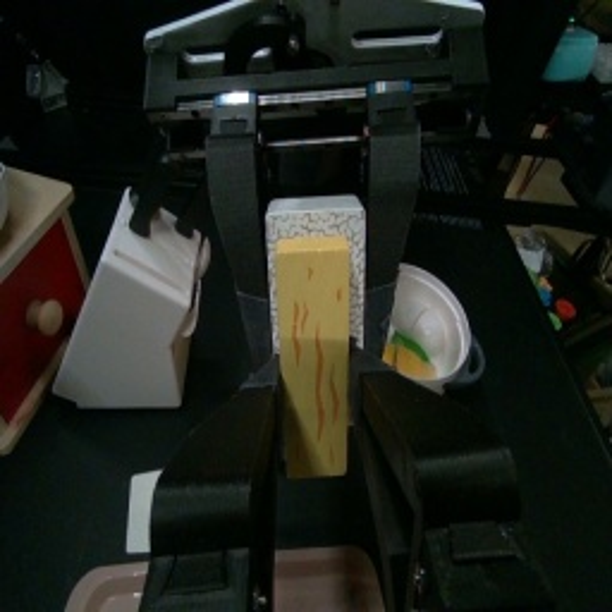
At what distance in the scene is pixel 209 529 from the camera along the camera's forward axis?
7.0 cm

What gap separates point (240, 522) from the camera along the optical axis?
7.0cm

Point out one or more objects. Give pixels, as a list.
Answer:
- white speckled rice block (335,221)
- yellow egg block (311,335)

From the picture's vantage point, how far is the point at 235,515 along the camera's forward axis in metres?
0.070

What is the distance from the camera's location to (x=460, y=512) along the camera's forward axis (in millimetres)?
72

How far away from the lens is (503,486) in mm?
72
